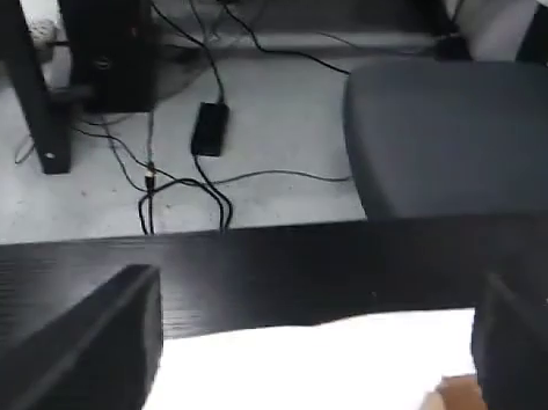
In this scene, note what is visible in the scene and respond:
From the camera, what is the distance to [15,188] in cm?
132.7

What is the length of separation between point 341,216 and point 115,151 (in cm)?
57.0

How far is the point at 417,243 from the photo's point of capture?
0.365 metres

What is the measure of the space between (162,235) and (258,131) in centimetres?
115.2

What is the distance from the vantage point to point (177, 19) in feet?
5.834

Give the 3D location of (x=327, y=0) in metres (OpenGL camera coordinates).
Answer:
(0.182, 0.705, -1.915)

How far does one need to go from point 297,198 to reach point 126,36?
54.9cm

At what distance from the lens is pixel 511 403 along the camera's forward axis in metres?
0.101

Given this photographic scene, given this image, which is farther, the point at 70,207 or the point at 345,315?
the point at 70,207

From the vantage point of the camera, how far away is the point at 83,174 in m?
1.363

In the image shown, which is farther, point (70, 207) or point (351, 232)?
point (70, 207)

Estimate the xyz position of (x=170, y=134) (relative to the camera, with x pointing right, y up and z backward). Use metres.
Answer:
(-0.260, 0.178, -1.460)

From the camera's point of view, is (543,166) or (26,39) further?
(26,39)

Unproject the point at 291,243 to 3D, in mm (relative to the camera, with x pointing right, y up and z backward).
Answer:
(11, -24, -359)

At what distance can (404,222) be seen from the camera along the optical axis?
1.235 ft

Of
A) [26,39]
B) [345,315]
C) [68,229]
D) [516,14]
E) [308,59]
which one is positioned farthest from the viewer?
[308,59]

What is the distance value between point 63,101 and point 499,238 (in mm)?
1211

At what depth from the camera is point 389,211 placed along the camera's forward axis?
79.1 cm

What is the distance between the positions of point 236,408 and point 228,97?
134.0cm

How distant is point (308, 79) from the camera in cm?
164.8

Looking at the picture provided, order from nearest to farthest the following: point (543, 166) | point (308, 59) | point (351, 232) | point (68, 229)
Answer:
1. point (351, 232)
2. point (543, 166)
3. point (68, 229)
4. point (308, 59)

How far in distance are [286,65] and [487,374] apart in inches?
64.38

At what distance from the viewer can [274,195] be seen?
1360 millimetres
